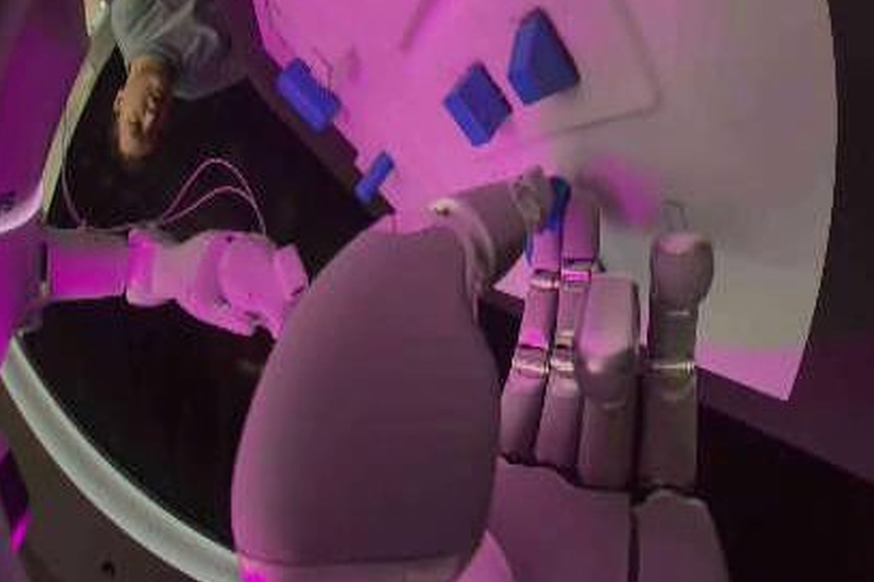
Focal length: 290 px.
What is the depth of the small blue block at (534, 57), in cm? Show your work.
Real size ≈ 1.9 cm
Edge pixels: (518, 30), (555, 93)
Size in pixels = √((555 - 518)² + (93 - 30)²) = 73 px
Depth = focal length × real size / size in pixels = 290 × 1.9 / 73 = 7.5 cm
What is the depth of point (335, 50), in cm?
14.9
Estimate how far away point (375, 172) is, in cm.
22.1
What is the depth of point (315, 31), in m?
0.14
